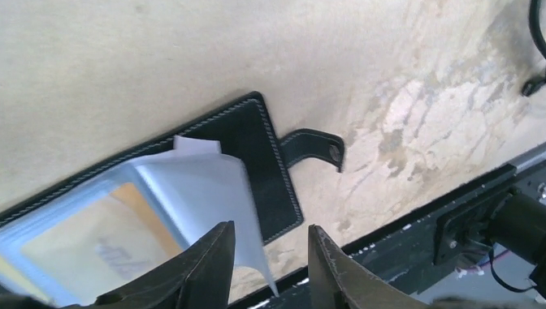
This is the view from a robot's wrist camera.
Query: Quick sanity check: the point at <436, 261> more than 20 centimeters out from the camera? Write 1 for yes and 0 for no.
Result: 1
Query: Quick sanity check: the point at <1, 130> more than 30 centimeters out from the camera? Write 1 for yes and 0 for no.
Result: 0
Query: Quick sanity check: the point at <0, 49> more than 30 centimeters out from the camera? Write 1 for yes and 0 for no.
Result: 0
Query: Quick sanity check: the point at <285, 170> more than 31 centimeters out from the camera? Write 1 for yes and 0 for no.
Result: 0
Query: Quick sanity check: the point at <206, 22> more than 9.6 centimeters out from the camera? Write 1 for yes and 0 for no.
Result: 1
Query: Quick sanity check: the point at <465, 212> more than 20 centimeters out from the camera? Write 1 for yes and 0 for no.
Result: 1
